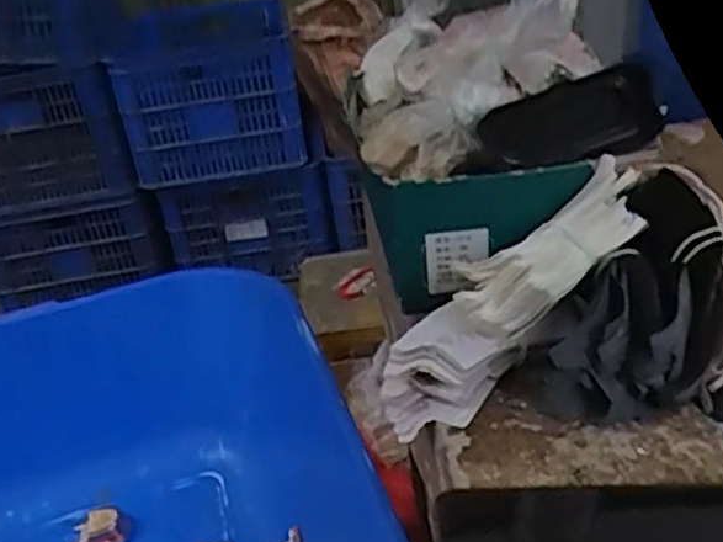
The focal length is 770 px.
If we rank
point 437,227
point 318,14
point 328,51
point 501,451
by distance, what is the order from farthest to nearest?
point 318,14 → point 328,51 → point 437,227 → point 501,451

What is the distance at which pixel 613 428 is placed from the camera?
16.21 inches

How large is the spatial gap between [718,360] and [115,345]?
25.71 inches

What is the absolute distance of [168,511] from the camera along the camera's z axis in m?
0.743

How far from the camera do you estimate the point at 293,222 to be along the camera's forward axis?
2091mm

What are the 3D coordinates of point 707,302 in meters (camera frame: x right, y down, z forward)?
(0.183, 0.017, 0.405)

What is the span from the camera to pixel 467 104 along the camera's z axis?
0.504 metres

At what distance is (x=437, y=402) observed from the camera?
1.418ft

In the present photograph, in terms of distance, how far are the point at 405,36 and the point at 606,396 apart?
470mm

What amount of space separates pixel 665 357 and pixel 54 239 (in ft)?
6.114

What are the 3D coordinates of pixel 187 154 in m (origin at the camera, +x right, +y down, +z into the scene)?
(-0.454, -0.304, 2.006)

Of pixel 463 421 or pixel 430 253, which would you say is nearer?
pixel 463 421

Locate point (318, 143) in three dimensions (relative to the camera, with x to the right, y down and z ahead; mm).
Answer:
(-120, -355, 2134)

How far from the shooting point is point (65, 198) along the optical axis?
6.137 ft

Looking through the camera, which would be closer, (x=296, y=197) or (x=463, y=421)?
(x=463, y=421)

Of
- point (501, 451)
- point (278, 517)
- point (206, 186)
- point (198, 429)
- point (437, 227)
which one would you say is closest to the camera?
point (501, 451)

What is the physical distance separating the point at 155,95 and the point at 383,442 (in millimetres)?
1434

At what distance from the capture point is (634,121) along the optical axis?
494mm

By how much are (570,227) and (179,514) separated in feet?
1.599

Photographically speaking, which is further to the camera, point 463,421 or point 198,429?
point 198,429

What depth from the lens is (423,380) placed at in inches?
16.87

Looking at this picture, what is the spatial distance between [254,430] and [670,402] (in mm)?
448

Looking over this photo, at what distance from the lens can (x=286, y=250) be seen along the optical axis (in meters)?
2.119
